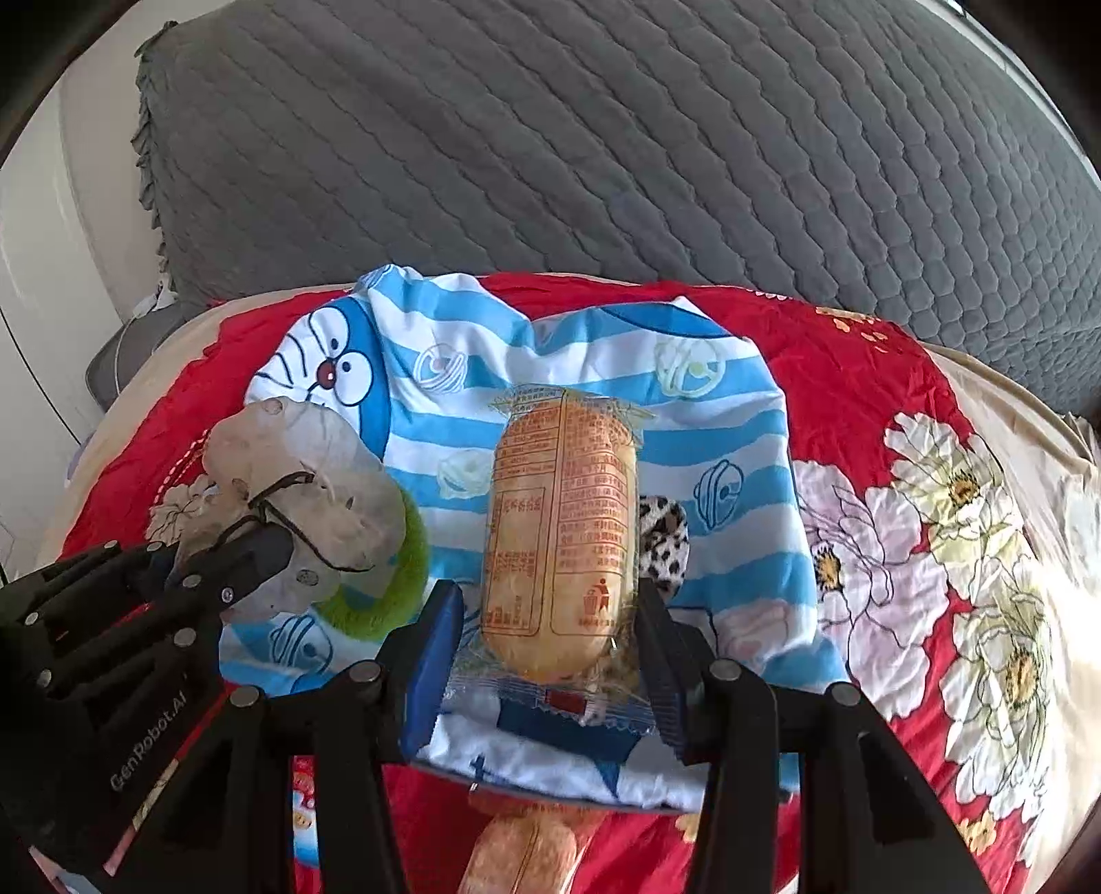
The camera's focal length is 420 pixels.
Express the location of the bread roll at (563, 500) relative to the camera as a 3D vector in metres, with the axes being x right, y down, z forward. (0.004, 0.005, 0.108)
